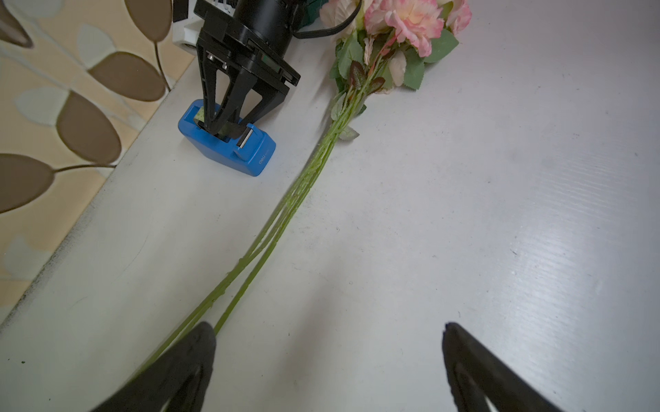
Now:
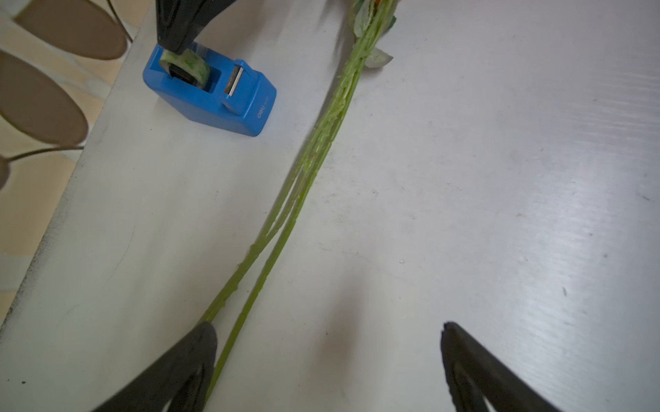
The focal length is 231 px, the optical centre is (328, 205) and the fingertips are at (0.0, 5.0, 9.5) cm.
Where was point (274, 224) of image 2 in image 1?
[260, 244]
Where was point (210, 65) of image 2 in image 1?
[229, 123]
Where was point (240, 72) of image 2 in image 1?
[250, 132]
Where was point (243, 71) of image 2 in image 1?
[252, 131]
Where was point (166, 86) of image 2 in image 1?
[194, 133]
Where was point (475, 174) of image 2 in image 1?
[408, 223]
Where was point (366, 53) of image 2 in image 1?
[340, 130]
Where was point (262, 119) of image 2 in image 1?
[262, 165]
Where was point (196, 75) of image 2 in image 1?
[217, 130]
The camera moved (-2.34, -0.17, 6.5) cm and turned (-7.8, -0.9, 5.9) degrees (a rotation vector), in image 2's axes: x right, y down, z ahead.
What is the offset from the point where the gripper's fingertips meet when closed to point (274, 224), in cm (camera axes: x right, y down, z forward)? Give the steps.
In image 1: (260, 244)
Lens distortion: small
Without the rotation = (260, 244) rotated by (7.8, 0.9, -5.9) degrees = (268, 219)
Disparity in x = 268 - 274 = -6 px, too small to triangulate
Depth ~ 20.5 cm
Right of the camera ~ -4.8 cm
Down from the camera ~ 1.5 cm
Offset = (right, down, depth) - fingertips = (-4.8, 1.5, 20.5) - (0.0, 5.0, 9.5) = (-4.8, -3.5, 11.0) cm
Between the fingers? no
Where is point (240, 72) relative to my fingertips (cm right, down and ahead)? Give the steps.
In image 1: (250, 132)
Lens distortion: small
Without the rotation = (250, 132) rotated by (7.8, 0.9, -5.9) degrees = (241, 105)
Disparity in y = 105 - 72 = 33 px
Pixels from centre = 105 - 205 = -100 px
Depth = (focal length * move down - pixels from centre * move ahead) / disparity = (231 * (-0.17) - (-100) * 6.5) / 33 = (-39.27 - (-650)) / 33 = 610.73 / 33 = 18.5 cm
Right of the camera ~ -7.1 cm
Down from the camera ~ -10.1 cm
Offset = (right, down, depth) - fingertips = (-7.1, -10.1, 18.5) - (0.0, 5.0, 9.5) = (-7.1, -15.1, 9.0) cm
Between the fingers? no
